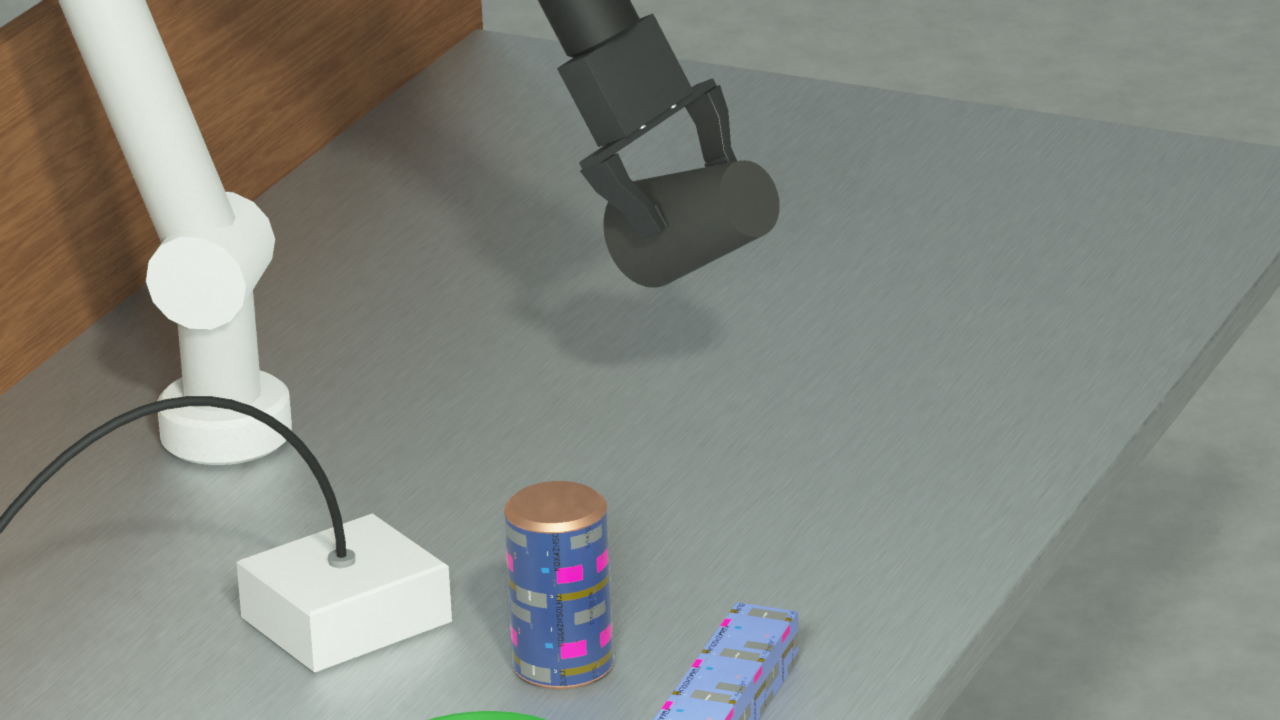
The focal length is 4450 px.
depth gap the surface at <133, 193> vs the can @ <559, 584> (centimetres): 58
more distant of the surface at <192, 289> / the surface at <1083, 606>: surface at <1083, 606>
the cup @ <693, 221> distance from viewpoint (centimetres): 303
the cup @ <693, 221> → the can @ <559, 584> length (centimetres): 32
